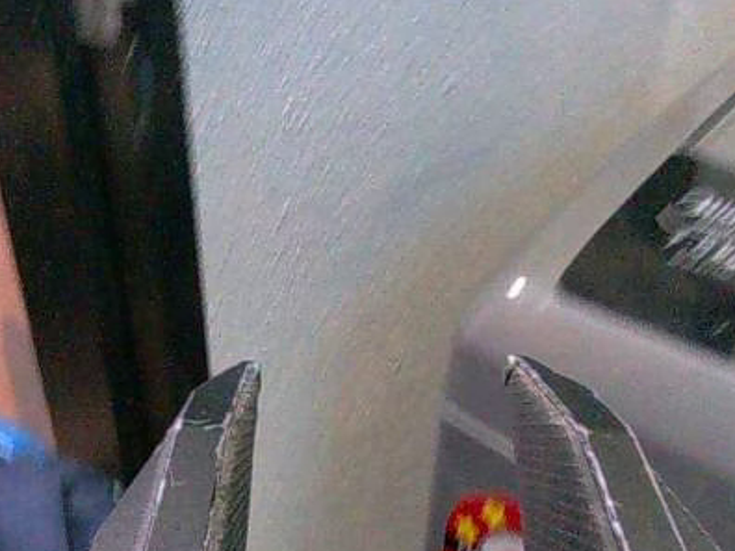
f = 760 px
Let me know the depth of the point at (132, 527).
[A] 0.072 meters [B] 0.155 meters
Answer:
A
Relative to the camera, is the point at (229, 418) nearer than the point at (550, 345)?
[A] Yes [B] No
Answer:
A
How much distance separates the camera from the point at (674, 531)?
[A] 0.022 meters [B] 0.041 meters [C] 0.078 meters
Answer:
C
Find out if the point at (184, 429) is farther than 0.034 meters from the camera
[A] No [B] Yes
Answer:
B
Estimate the camera's range to the point at (145, 499).
[A] 0.075 meters [B] 0.021 meters [C] 0.032 meters [D] 0.049 meters
Answer:
A
distance camera the point at (620, 438)
[A] 0.091 meters [B] 0.429 meters [C] 0.197 meters
Answer:
A
